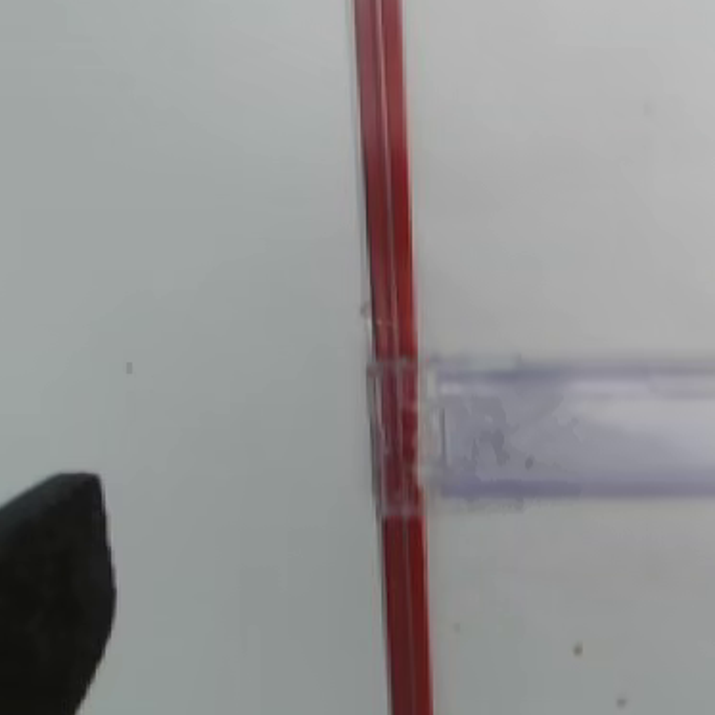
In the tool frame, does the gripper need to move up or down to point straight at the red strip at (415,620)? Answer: down
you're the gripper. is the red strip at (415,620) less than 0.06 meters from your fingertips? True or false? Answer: false
